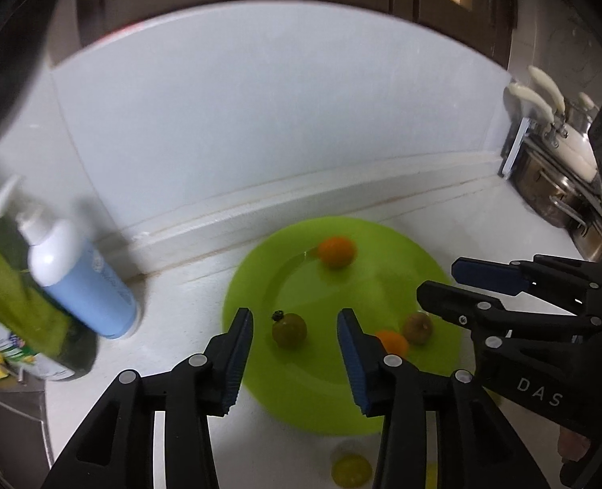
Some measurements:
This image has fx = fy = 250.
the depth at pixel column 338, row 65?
It's about 7.2 inches away.

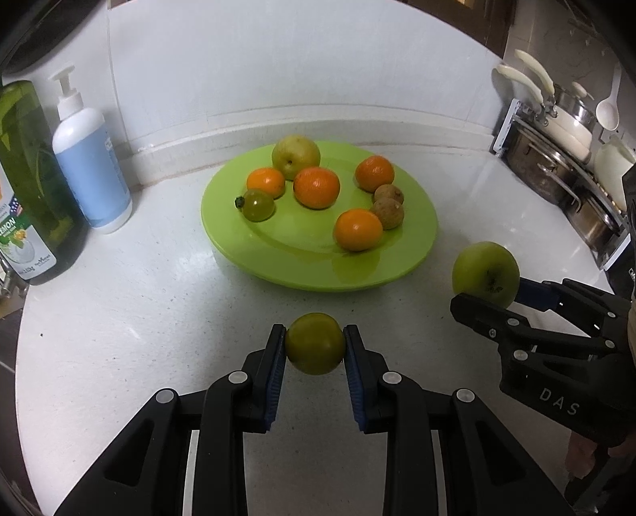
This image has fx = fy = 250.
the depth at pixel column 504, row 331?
It's about 3.5 inches away.

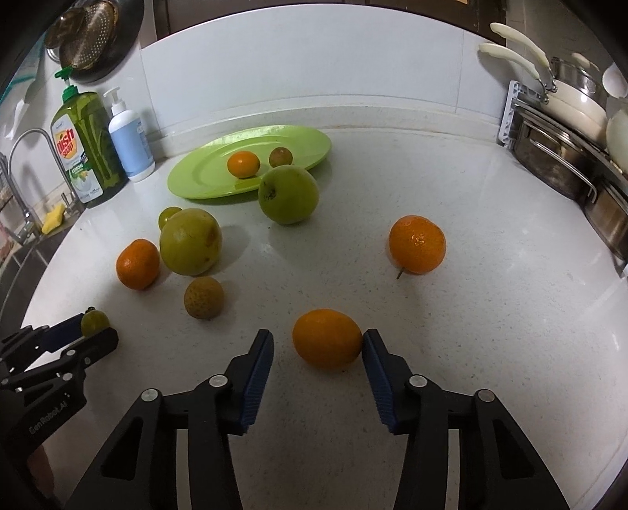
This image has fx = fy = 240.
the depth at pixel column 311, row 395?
It's about 4.5 inches away.

